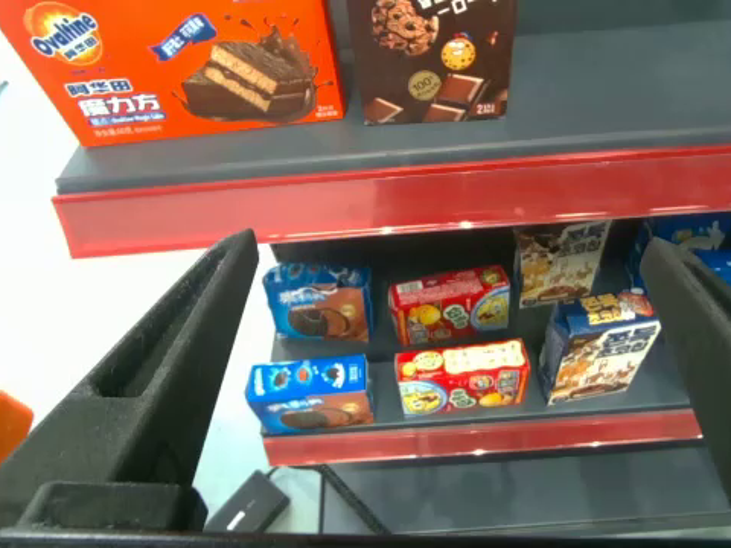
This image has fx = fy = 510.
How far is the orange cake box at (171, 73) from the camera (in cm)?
27.6
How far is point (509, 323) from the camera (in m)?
0.66
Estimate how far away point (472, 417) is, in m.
0.59
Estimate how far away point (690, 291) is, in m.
0.10
